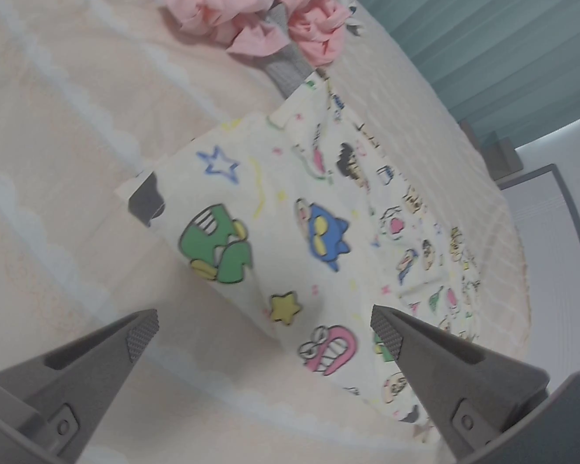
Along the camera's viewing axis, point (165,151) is 134mm out.
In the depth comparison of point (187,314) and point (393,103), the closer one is point (187,314).
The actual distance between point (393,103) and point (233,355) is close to 525mm.
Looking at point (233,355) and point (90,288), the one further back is point (233,355).
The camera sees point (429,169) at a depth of 430mm.
